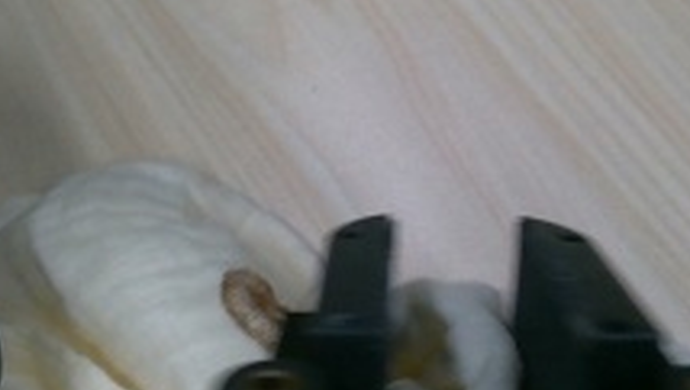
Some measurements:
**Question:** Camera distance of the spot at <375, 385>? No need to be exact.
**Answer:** 0.07 m

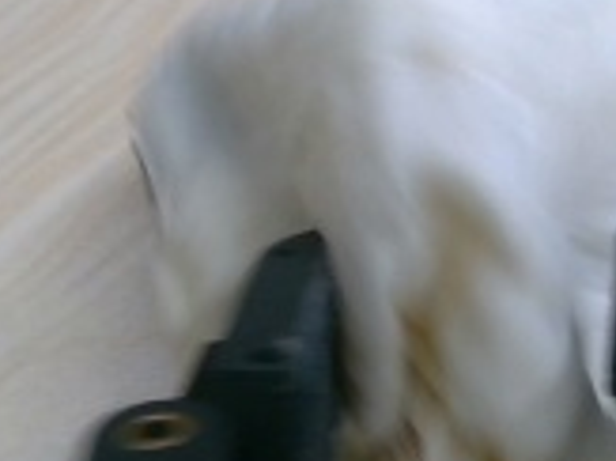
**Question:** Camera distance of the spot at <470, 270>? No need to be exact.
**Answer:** 0.09 m

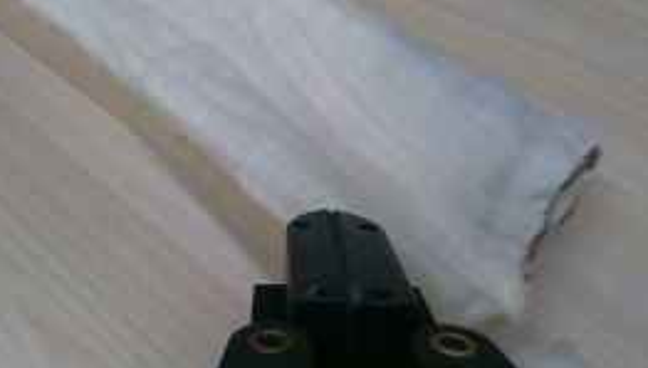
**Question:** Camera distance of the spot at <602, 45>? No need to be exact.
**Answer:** 0.18 m

